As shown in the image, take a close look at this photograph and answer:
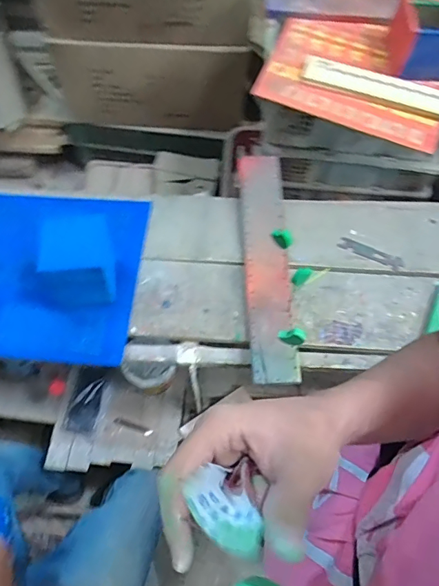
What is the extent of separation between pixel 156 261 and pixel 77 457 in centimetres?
52.8

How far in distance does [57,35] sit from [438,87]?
1.088 m

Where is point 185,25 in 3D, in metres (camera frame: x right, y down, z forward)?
(-0.099, -0.769, 1.344)

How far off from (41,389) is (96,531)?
44.5 cm

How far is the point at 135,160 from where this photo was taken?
177.3 centimetres

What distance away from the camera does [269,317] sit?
0.882 metres

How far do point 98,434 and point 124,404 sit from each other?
97mm

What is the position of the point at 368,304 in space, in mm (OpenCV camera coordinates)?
(306, 26, 918)

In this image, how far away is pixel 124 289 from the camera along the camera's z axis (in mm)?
923

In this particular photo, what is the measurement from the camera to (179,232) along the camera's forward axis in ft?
3.304

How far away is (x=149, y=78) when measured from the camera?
4.951 feet

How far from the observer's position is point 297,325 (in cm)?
88.6

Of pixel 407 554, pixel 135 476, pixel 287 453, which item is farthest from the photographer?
pixel 135 476

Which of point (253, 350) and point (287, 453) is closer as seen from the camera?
point (287, 453)

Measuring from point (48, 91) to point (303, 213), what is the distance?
1.254 meters

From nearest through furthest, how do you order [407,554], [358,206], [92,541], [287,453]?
1. [287,453]
2. [407,554]
3. [92,541]
4. [358,206]

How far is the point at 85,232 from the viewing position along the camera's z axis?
92.1 centimetres

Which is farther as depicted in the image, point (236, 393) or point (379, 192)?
point (379, 192)

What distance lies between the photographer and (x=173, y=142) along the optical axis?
1661 mm

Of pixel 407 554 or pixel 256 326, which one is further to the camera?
pixel 256 326

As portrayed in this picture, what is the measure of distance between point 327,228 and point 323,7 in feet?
1.949

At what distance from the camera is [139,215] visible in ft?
3.369

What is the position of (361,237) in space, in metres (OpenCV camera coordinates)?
(0.315, -0.120, 1.001)
